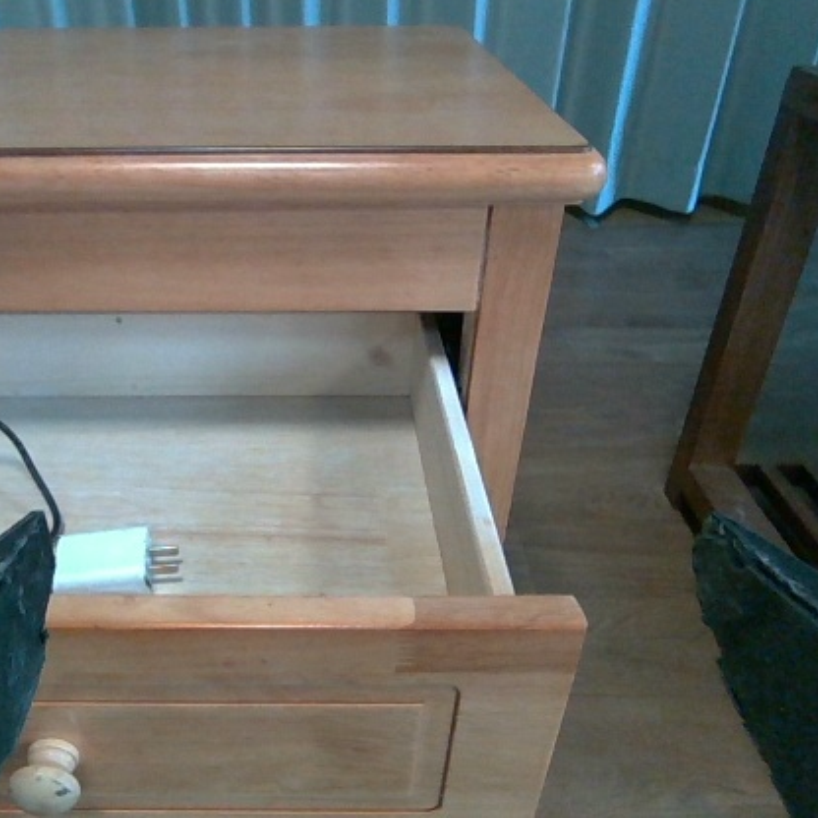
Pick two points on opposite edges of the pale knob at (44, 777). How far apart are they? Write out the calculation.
True span ≈ 2.2 cm
Endpoints: (10, 777), (75, 777)
Span in pixels = 75 − 10 = 65 px
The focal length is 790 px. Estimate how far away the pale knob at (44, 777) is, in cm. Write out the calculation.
Distance = focal length × true span / span in pixels = 790 × 2.2 / 65 = 26.7 cm
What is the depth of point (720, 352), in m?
0.775
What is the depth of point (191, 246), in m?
0.404
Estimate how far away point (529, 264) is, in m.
0.406
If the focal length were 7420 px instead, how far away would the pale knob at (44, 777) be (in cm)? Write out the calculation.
Distance = focal length × true span / span in pixels = 7420 × 2.2 / 65 = 251.1 cm
